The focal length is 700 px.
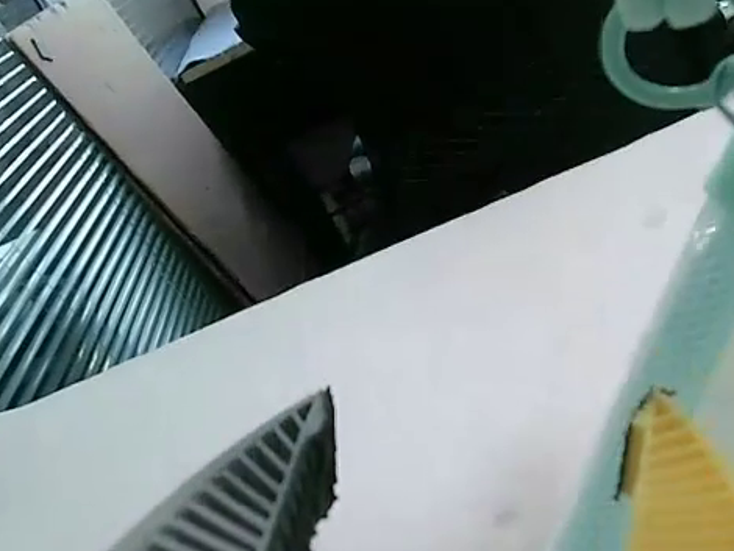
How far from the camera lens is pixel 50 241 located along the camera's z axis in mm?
885

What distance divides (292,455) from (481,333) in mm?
335

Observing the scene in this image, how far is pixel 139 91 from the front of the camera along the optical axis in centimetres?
116.3

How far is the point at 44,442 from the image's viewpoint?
532mm

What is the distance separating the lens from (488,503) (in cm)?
33.6

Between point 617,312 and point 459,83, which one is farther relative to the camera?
point 459,83

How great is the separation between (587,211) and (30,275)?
2.107 ft

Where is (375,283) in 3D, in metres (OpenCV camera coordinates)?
(0.006, 0.006, 0.523)

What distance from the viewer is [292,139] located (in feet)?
5.591

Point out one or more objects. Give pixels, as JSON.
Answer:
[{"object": "pouch", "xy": [730, 312]}]

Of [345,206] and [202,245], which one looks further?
[345,206]

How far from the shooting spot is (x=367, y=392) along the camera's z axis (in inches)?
17.13

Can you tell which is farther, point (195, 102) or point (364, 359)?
point (195, 102)

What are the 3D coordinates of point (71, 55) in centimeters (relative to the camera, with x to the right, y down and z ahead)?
(-41.6, -31.0, 100.7)

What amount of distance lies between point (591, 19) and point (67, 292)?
0.691 metres

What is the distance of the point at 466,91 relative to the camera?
825 millimetres

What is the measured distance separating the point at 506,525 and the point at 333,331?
0.211 meters

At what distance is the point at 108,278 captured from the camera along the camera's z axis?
3.148ft
